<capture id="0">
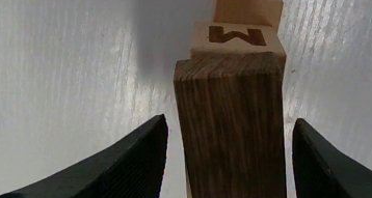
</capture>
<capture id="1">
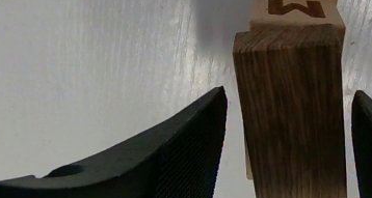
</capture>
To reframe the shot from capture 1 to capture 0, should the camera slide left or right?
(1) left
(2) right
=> (2)
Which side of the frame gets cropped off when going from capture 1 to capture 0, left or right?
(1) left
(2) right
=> (1)
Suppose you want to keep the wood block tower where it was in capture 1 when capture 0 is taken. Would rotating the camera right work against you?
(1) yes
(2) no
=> (1)
